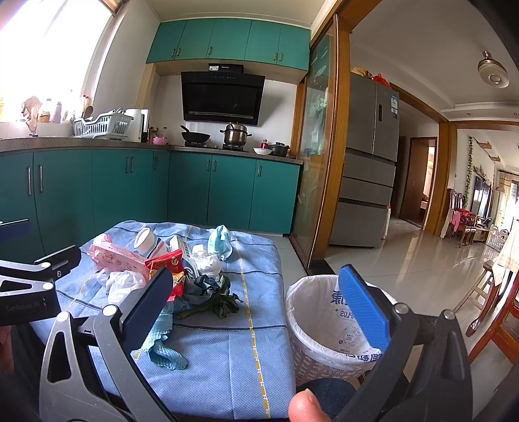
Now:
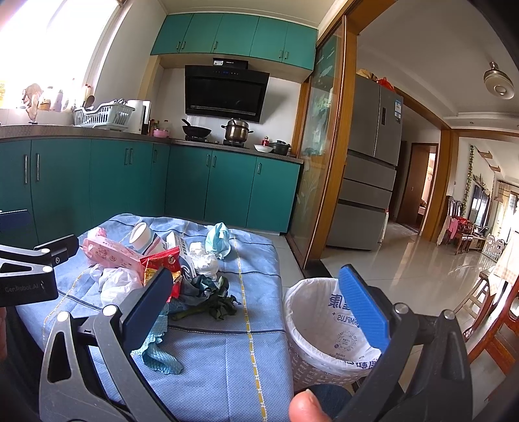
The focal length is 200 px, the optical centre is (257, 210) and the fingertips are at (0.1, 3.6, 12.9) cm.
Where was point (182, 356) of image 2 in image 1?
[187, 352]
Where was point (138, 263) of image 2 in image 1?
[143, 266]
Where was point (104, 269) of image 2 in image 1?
[111, 272]
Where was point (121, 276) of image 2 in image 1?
[127, 278]
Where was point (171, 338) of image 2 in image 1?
[176, 335]
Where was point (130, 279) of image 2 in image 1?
[136, 281]
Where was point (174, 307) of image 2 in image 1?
[178, 306]
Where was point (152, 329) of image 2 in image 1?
[155, 328]
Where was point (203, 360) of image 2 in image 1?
[207, 356]
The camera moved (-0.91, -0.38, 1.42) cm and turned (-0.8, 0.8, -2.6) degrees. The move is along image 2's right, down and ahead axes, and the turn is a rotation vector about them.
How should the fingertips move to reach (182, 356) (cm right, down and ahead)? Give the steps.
Match in image 1: (187, 352)
Lens distortion: too large to triangulate
Depth by eye: about 18.7 cm
Right of the camera: about -9.3 cm
Down from the camera: about 18.2 cm
Offset = (right, down, depth) - fingertips = (-9.3, 18.2, 18.7) - (0.1, 3.6, 12.9) = (-9.4, 14.6, 5.8) cm
Would closing now pinch that exact spot? no
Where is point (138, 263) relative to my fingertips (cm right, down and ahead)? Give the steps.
Match in image 1: (143, 266)
Lens distortion: too large to triangulate
Depth by eye: about 26.3 cm
Right of the camera: about -18.3 cm
Down from the camera: about 8.2 cm
Offset = (right, down, depth) - fingertips = (-18.3, 8.2, 26.3) - (0.1, 3.6, 12.9) = (-18.4, 4.6, 13.4) cm
Would closing now pinch that exact spot? no
